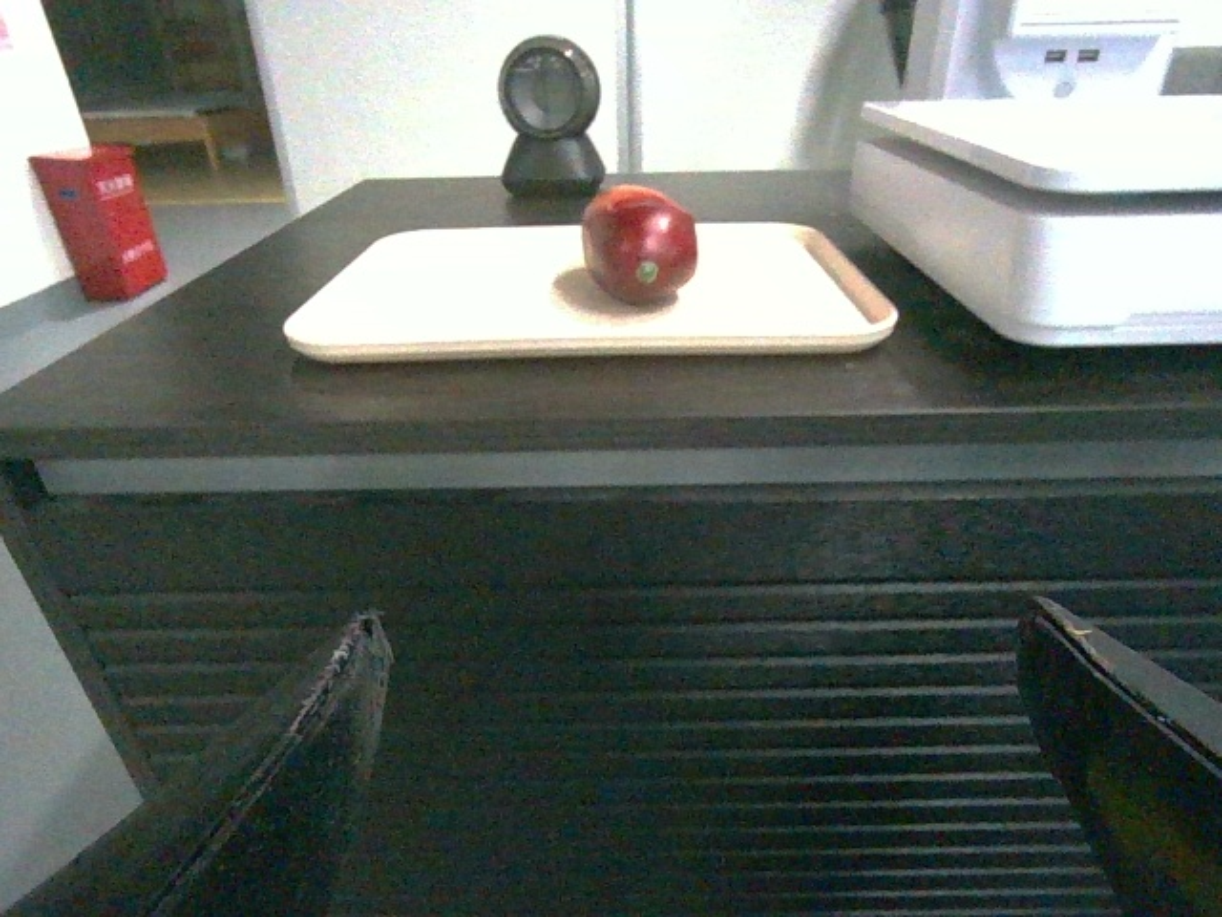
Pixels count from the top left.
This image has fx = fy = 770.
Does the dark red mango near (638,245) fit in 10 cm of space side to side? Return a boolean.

True

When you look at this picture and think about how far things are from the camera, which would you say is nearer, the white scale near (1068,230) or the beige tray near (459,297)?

white scale

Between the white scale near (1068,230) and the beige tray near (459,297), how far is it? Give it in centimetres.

31.6

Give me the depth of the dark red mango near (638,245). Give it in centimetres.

39.8

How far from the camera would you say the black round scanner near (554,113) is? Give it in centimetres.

71.3

